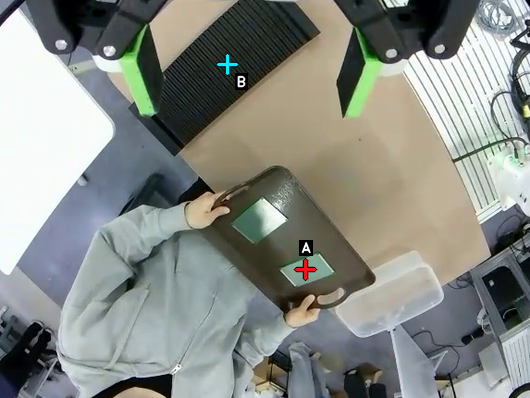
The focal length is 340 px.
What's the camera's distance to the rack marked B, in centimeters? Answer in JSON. {"answer_cm": 73.6}
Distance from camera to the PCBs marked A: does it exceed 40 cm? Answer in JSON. {"answer": true}
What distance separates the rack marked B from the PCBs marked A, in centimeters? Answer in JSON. {"answer_cm": 53.3}
